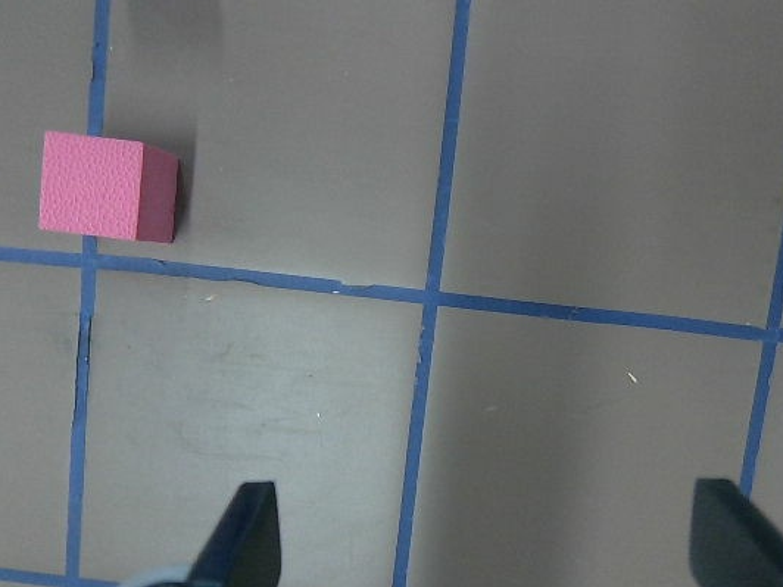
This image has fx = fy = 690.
1. Tell me if the pinkish-red block is wider than 30 millimeters.
Yes
2. How much length does the pinkish-red block have?
81 millimeters
3. Let me know the depth of the pinkish-red block.
404 millimeters
